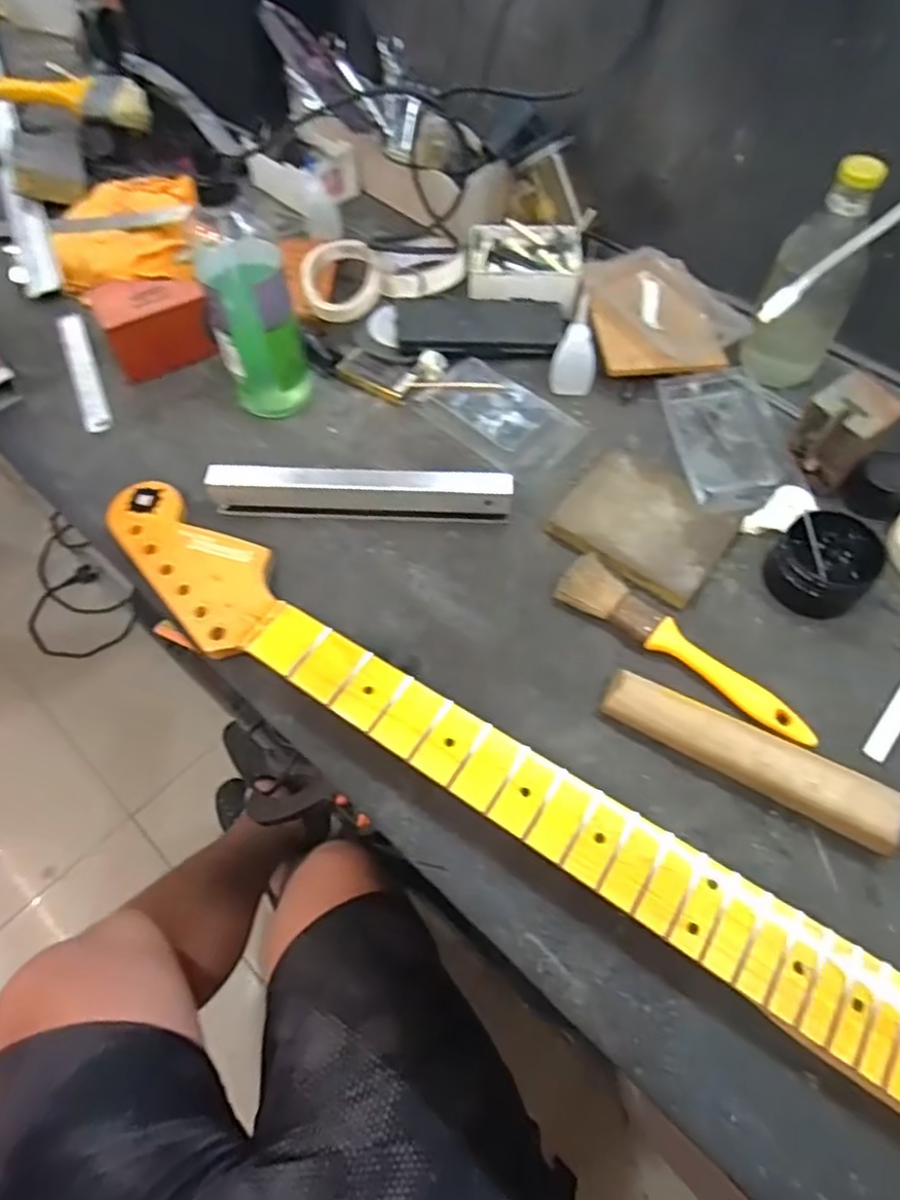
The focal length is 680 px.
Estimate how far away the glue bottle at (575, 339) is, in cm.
57.7
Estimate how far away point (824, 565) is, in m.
0.467
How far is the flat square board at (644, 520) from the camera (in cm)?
52.1
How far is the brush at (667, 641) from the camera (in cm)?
46.8
